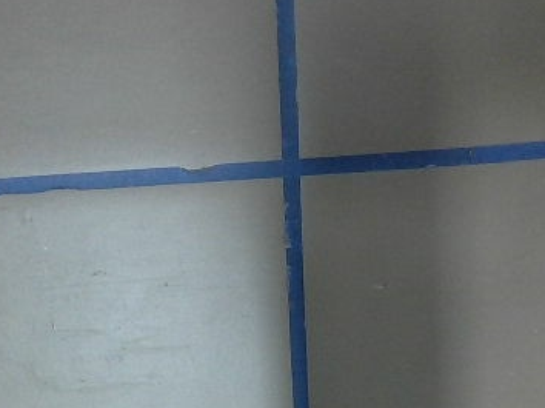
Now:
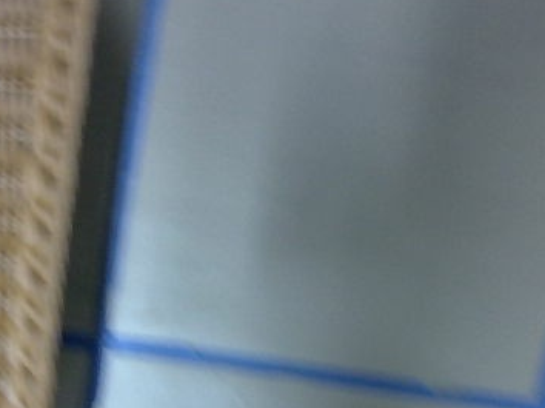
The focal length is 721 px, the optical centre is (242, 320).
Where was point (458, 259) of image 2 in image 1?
[180, 40]
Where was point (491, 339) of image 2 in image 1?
[234, 111]
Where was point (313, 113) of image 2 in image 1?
out of view
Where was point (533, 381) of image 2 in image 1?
[285, 142]
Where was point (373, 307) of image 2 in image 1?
[117, 106]
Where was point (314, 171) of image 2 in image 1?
out of view
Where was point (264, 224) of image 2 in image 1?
out of view
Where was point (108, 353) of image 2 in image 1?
out of view
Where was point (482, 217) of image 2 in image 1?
out of view
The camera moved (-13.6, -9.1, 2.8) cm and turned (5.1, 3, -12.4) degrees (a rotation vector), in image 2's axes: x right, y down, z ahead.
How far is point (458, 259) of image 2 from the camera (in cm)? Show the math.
Match in image 1: (180, 40)
Lens distortion: small
With the camera's turn undone = (180, 40) rotated by (-5.1, -3, 12.4) degrees = (198, 100)
Parallax in x = 198 − 458 = -260 px
Pixels from centre = 198 − 242 = -44 px
Depth = (focal length × move right − pixels from centre × move ahead) / parallax = (721 × (-13.6) − (-44) × 2.8) / (-260) = (-9805.6 − (-123.2)) / (-260) = -9682.4 / (-260) = 37.2 cm
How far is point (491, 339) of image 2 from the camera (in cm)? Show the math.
Match in image 1: (234, 111)
Lens distortion: small
With the camera's turn undone = (234, 111) rotated by (-5.1, -3, 12.4) degrees = (234, 178)
Parallax in x = 234 − 491 = -257 px
Pixels from centre = 234 − 242 = -8 px
Depth = (focal length × move right − pixels from centre × move ahead) / parallax = (721 × (-13.6) − (-8) × 2.8) / (-257) = (-9805.6 − (-22.4)) / (-257) = -9783.2 / (-257) = 38.1 cm
